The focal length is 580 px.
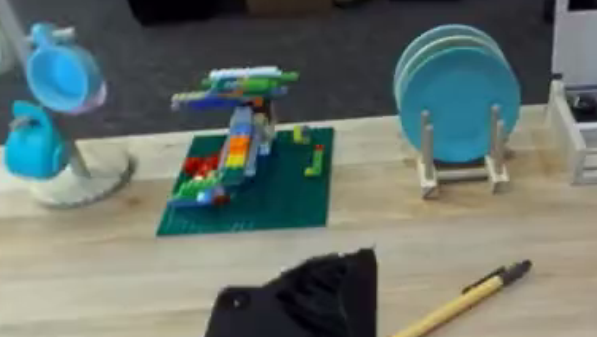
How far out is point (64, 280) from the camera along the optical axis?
0.537m

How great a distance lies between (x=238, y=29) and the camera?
313.9cm

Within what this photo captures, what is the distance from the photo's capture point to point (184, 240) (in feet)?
1.810

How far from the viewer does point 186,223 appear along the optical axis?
0.570 m

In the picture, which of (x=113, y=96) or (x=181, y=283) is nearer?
(x=181, y=283)

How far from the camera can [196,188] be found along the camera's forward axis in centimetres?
56.7

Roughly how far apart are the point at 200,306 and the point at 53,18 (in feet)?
11.489

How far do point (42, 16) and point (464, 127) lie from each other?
3.581m

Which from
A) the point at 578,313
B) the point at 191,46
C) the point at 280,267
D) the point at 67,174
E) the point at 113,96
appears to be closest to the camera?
the point at 578,313

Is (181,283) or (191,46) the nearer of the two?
(181,283)

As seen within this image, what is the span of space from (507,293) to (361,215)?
0.516 feet

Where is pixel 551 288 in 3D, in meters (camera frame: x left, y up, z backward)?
(-0.202, -0.095, -0.434)

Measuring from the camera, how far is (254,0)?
3.216 metres

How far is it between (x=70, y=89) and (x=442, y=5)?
276.9 cm

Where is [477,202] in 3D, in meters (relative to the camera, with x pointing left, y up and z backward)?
(-0.168, -0.031, -0.528)

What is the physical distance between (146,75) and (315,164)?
2.411 metres

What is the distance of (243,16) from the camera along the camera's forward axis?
3.266 meters

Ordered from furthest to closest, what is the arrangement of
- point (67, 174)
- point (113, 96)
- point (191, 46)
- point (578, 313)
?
point (191, 46), point (113, 96), point (67, 174), point (578, 313)

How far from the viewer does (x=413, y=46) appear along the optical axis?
0.559 metres

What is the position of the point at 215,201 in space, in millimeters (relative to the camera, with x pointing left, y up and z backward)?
(77, -31, -561)

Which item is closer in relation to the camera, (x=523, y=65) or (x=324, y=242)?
(x=324, y=242)

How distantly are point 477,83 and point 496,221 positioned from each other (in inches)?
5.09

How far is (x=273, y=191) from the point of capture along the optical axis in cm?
58.4
